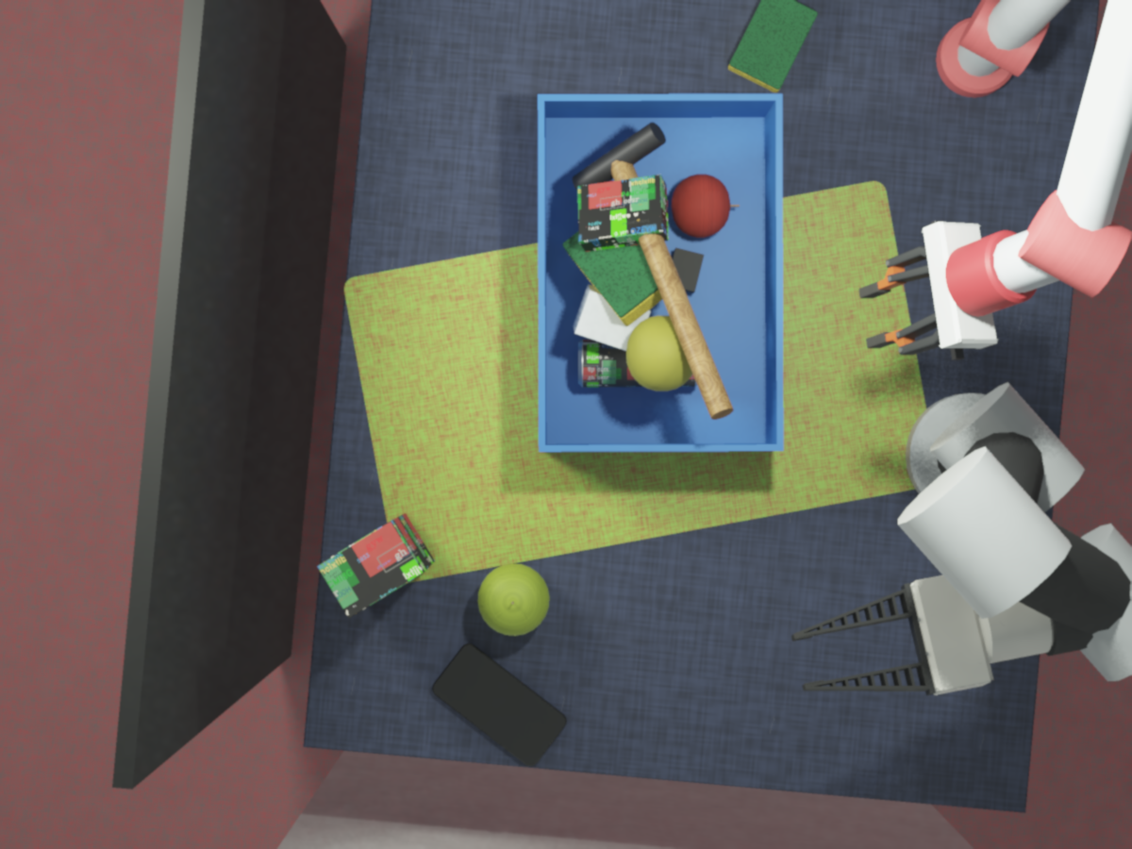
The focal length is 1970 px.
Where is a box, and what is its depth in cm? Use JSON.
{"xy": [622, 212], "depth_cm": 208.3}
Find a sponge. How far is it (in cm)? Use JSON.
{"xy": [773, 42], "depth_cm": 218.6}
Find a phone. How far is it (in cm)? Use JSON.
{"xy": [499, 705], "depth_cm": 220.6}
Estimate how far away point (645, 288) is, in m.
2.083
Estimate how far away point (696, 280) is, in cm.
218.3
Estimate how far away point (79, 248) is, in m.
3.073
